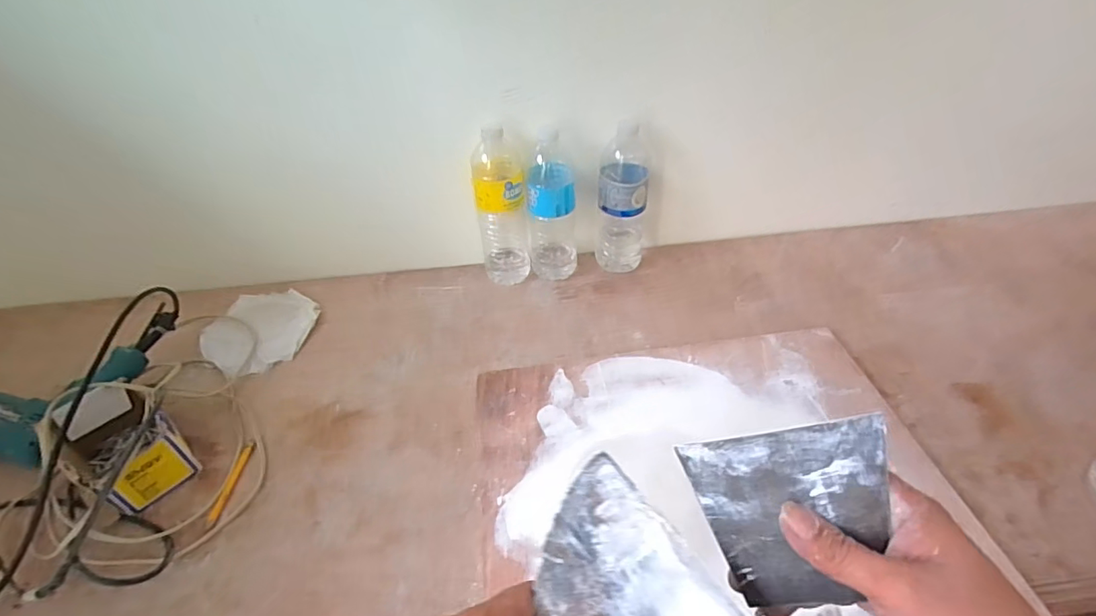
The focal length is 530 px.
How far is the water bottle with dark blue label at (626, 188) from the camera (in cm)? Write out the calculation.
Endpoints: (626, 123), (620, 273)
Actual size ~ 23.9 cm
Size in pixels = sqrt((626 - 620)**2 + (273 - 123)**2) = 150 px
Depth = focal length * actual size / size in pixels = 530 * 23.9 / 150 = 84.4 cm
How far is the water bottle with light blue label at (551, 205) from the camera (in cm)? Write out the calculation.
Endpoints: (551, 129), (553, 281)
Actual size ~ 23.9 cm
Size in pixels = sqrt((553 - 551)**2 + (281 - 129)**2) = 152 px
Depth = focal length * actual size / size in pixels = 530 * 23.9 / 152 = 83.3 cm
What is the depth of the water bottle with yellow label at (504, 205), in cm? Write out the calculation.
Endpoints: (493, 126), (507, 285)
Actual size ~ 25.0 cm
Size in pixels = sqrt((507 - 493)**2 + (285 - 126)**2) = 160 px
Depth = focal length * actual size / size in pixels = 530 * 25.0 / 160 = 82.8 cm
